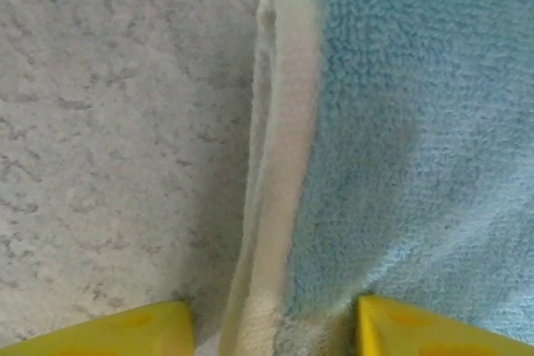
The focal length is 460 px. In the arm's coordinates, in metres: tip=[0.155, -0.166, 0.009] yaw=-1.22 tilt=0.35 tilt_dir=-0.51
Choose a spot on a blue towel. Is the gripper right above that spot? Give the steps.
Blue towel: at (438, 169)
Spot straight below the gripper: (268, 320)
Gap right in the image ≈ 0.032 m
Gap up in the image ≈ 0.031 m
Image right, in the arm's axes = (cos(yaw), sin(yaw)) = (cos(-1.22), sin(-1.22)) = (0.344, -0.939)
Image up, in the arm's axes = (-sin(yaw), cos(yaw)) = (0.939, 0.344)
Move = gap right × image right + gap up × image up = 0.032 × (0.344, -0.939) + 0.031 × (0.939, 0.344) = (0.040, -0.019) m
New position = tip + move = (0.155, -0.166) + (0.040, -0.019) = (0.195, -0.185) m
Distance to move = √(0.040² + (-0.019)²) = 0.044 m
Lined up (within 0.02 m)? 0.044 ≥ 0.02, so no
